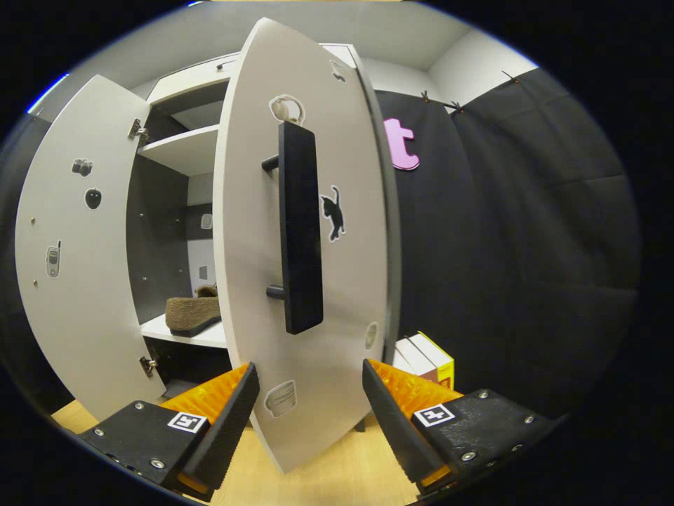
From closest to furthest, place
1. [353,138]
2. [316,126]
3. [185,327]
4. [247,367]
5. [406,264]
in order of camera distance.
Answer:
[247,367] → [316,126] → [353,138] → [185,327] → [406,264]

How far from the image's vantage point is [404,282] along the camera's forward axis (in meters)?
0.785

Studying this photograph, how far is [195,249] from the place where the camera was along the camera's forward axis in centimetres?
59.1

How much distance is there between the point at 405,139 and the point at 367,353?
892 millimetres

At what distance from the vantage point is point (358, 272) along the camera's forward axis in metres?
0.264

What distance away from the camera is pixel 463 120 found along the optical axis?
83.4cm

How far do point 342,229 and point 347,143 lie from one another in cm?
12.9

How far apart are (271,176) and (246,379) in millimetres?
164

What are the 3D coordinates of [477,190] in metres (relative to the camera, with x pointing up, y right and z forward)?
(0.318, 0.651, 0.844)

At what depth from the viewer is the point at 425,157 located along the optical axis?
80.9 centimetres

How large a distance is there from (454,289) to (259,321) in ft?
2.852

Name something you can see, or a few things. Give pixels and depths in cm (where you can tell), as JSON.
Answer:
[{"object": "worktop", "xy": [338, 471]}, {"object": "brown shoe", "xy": [194, 313], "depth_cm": 33.9}, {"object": "yellow-and-white box", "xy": [430, 353], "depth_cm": 40.0}]

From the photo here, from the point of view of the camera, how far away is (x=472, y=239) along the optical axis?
831 millimetres

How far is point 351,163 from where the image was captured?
25.6 centimetres

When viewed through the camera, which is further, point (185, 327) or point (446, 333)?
point (446, 333)

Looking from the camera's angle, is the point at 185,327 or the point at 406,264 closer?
the point at 185,327

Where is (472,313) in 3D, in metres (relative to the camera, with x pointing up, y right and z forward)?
(-0.292, 0.613, 0.829)

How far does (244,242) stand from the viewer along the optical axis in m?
0.138
